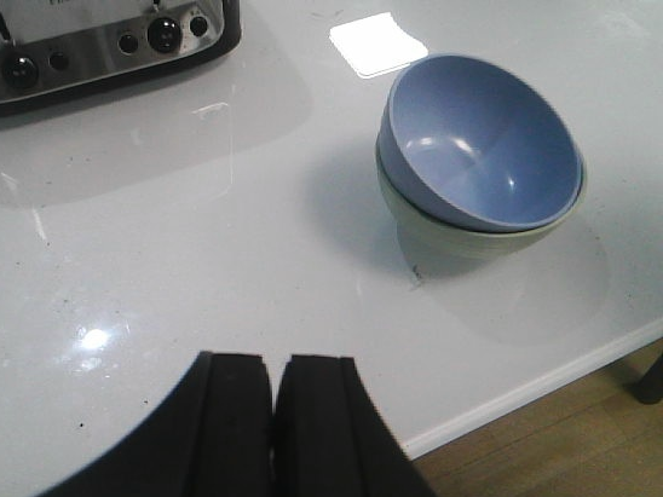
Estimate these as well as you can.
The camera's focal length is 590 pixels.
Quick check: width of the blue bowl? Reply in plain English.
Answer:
I'd estimate 13.5 centimetres.
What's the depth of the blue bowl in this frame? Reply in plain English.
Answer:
Roughly 43.3 centimetres.
